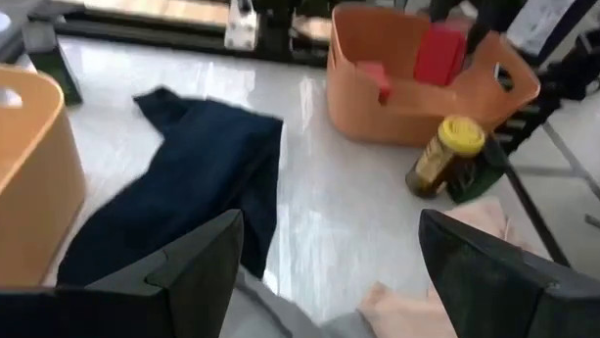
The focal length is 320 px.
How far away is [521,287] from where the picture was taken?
0.203 feet

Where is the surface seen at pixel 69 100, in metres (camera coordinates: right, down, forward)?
(-0.299, -0.089, 0.415)

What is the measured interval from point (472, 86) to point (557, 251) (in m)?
0.266

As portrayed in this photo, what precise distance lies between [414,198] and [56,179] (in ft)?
1.278

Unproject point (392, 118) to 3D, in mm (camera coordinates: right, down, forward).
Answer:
(122, -67, 415)

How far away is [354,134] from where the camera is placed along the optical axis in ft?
1.496

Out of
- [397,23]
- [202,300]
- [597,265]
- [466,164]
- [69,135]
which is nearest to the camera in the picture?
[202,300]

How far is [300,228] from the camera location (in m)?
0.362

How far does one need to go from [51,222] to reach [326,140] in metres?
0.325

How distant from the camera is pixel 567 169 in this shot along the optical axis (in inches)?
72.91

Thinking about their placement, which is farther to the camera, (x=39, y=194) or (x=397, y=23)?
(x=397, y=23)

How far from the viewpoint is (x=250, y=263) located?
307mm

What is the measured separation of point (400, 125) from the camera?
428 millimetres

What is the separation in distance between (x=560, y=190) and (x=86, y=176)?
2.188 meters

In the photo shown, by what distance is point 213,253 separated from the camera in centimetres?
7.8

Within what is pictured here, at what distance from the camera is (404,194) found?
1.378 feet

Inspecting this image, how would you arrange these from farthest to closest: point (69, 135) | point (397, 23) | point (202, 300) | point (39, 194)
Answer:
point (397, 23)
point (69, 135)
point (39, 194)
point (202, 300)

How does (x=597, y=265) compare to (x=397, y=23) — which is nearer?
(x=397, y=23)

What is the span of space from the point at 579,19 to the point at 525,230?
8.218ft

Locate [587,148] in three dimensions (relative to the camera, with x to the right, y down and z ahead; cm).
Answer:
(188.3, -13.5, 201.9)

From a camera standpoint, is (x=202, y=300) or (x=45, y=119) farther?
(x=45, y=119)

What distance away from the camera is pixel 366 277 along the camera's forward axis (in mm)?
337

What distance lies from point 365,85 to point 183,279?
0.357 meters
